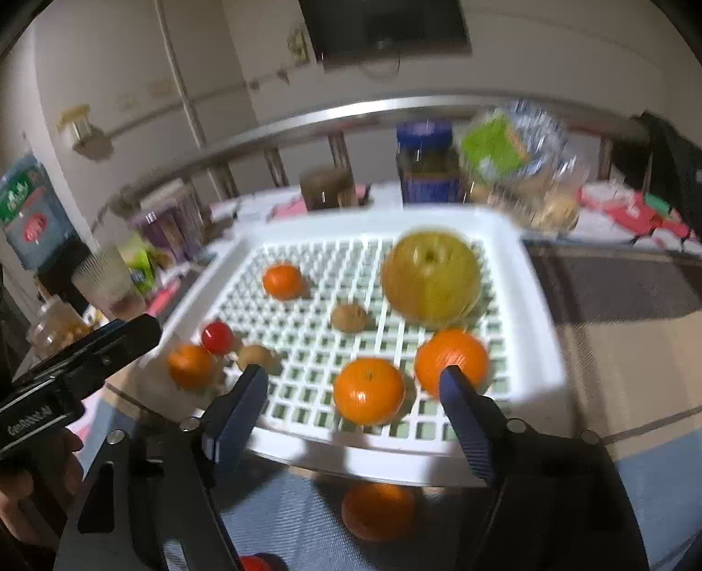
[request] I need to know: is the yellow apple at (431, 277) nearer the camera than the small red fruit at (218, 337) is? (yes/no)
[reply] yes
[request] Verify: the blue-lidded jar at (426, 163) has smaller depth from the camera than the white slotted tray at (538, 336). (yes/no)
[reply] no
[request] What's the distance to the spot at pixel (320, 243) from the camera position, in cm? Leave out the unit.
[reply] 32.0
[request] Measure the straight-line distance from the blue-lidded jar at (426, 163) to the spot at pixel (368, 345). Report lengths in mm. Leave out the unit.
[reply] 193
